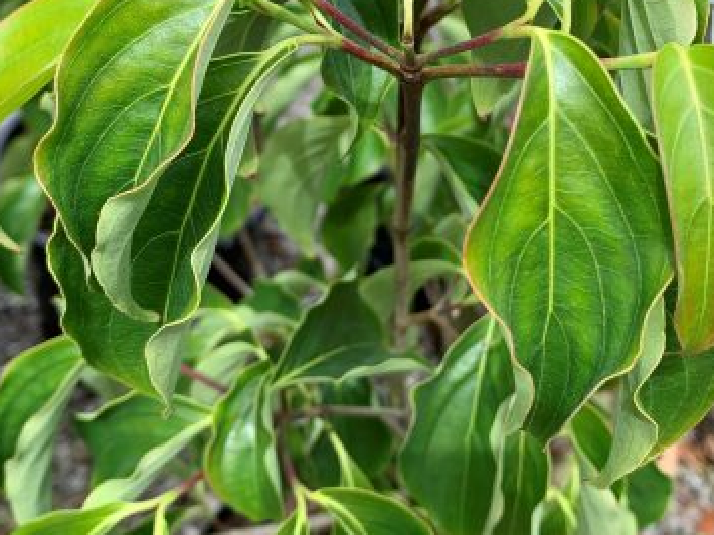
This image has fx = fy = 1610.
**Does the glossy green leaf near (570, 230) measure less than 3 centimeters from side to side? (yes/no)**
no

**Along whichever side is longest, how long is the glossy green leaf near (570, 230) in centimetres?**
9 centimeters

**Can you tell how far the glossy green leaf near (570, 230) is from the camera in centimetres?**
35 centimeters

